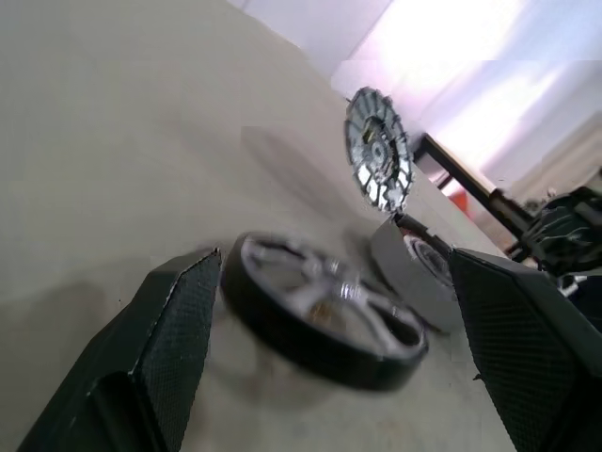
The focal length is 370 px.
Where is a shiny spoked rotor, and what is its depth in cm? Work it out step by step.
Position in the image: (379, 155)
Edge pixels: (363, 89), (392, 212)
Size in pixels = sqrt((392 - 363)^2 + (212 - 89)^2) = 126 px
Real size ≈ 8.5 cm
Distance = focal length * real size / size in pixels = 370 * 8.5 / 126 = 25.0 cm
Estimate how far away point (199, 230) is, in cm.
14.9
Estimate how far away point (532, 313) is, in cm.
6.8
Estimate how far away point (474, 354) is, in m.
0.09
